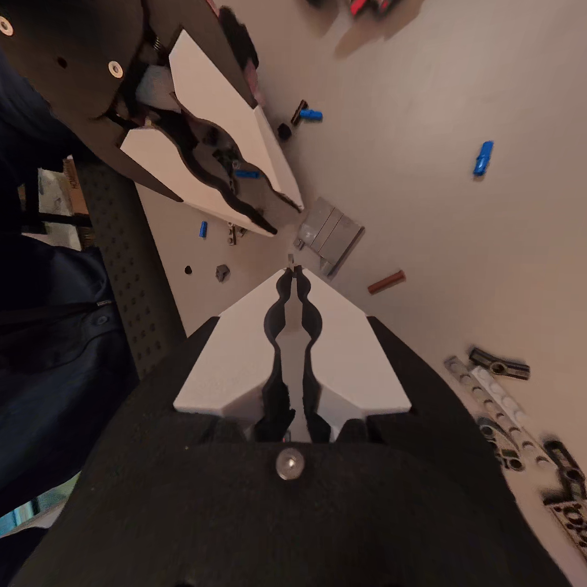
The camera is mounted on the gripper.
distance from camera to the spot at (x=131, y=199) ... 30.6 cm
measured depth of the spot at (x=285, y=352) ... 21.0 cm
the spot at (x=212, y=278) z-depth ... 25.2 cm
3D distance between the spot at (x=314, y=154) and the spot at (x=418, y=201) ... 8.3 cm
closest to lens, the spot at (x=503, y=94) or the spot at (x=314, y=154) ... the spot at (x=503, y=94)
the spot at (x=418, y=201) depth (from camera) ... 14.6 cm
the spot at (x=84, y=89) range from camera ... 12.0 cm
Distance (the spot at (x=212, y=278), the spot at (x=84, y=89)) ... 15.8 cm
